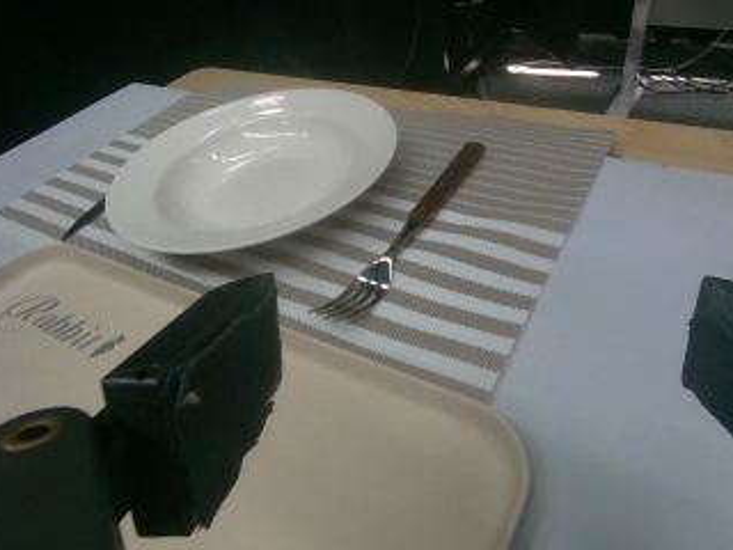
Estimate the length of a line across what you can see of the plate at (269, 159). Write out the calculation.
Real size ≈ 20.8 cm
Edges: (108, 218), (393, 123)
Size in the image = √((393 - 108)² + (218 - 123)²) = 300 px
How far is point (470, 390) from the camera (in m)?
0.246
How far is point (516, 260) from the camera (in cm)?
30.8
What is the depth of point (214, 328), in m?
0.072
